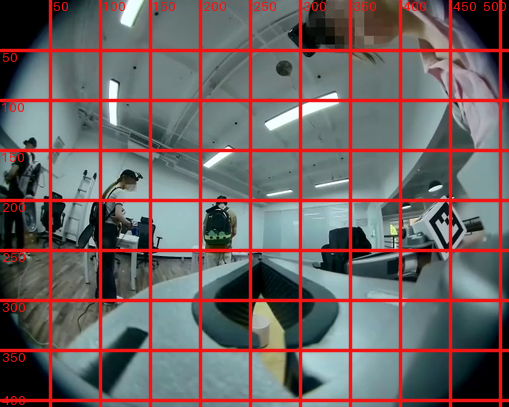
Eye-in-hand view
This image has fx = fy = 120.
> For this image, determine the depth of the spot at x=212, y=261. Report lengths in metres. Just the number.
1.35
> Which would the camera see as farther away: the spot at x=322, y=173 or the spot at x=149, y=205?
spot at x=322, y=173
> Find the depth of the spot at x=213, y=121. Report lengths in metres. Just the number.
2.49
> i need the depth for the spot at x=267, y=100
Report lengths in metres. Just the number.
2.01
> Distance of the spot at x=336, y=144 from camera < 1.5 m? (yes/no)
No.
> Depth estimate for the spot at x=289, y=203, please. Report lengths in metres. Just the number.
5.52
